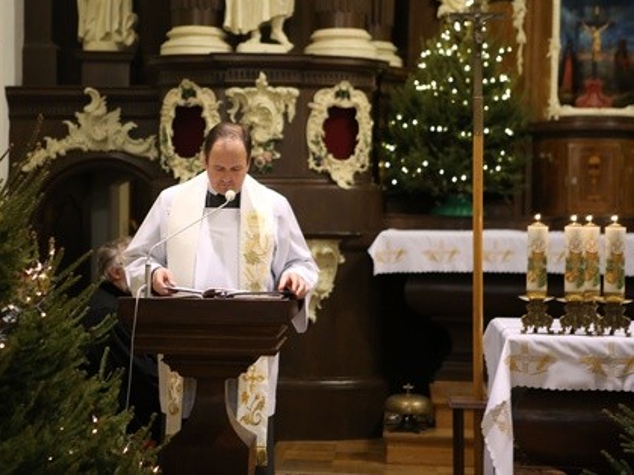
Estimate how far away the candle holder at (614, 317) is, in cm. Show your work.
Opposite edges: (614, 299), (613, 335)
Real size ≈ 15.0 cm
Size in the image = √((614 - 613)² + (335 - 299)²) = 36 px
Focal length ≈ 1460 px
Depth = focal length × real size / size in the image = 1460 × 15.0 / 36 = 608.3 cm
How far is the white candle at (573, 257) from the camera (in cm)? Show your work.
Opposite edges: (574, 214), (573, 300)
Real size ≈ 36.2 cm
Size in the image = √((574 - 573)² + (300 - 214)²) = 86 px
Depth = focal length × real size / size in the image = 1460 × 36.2 / 86 = 614.6 cm
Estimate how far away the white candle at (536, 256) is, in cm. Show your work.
Opposite edges: (538, 213), (536, 299)
Real size ≈ 36.4 cm
Size in the image = √((538 - 536)² + (299 - 213)²) = 86 px
Depth = focal length × real size / size in the image = 1460 × 36.4 / 86 = 618.0 cm
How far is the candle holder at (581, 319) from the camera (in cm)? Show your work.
Opposite edges: (559, 320), (601, 320)
Real size ≈ 17.8 cm
Size in the image = 601 - 559 = 42 px
Depth = focal length × real size / size in the image = 1460 × 17.8 / 42 = 618.8 cm
